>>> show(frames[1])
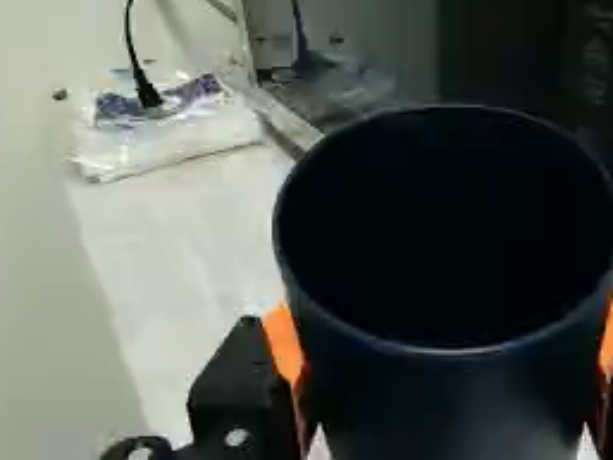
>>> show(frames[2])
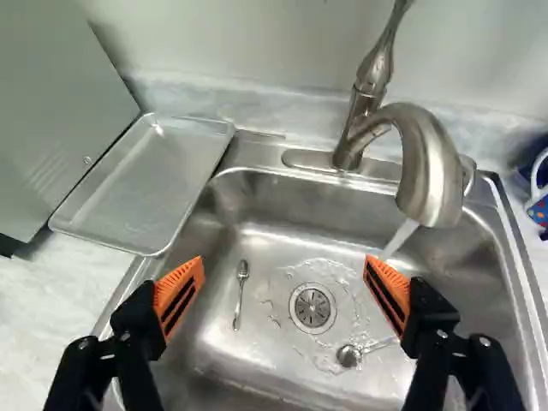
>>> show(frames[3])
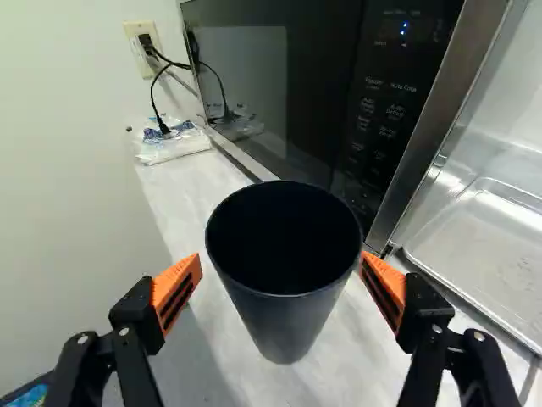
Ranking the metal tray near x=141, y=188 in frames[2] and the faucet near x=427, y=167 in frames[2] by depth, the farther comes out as the metal tray.
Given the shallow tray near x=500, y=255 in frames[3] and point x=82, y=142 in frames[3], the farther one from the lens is point x=82, y=142 in frames[3].
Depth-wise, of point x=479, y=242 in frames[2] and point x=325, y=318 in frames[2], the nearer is point x=479, y=242 in frames[2].
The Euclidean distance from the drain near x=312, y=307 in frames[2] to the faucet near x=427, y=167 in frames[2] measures 42.2 cm.
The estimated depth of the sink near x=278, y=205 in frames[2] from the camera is 49.8 cm.
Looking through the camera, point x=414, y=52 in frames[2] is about 32.6 cm away.
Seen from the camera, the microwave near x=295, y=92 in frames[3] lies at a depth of 22.6 cm.
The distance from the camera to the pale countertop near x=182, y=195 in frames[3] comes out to 41.2 cm.
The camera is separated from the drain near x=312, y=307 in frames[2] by 49.3 cm.
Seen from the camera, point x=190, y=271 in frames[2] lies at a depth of 15.9 cm.
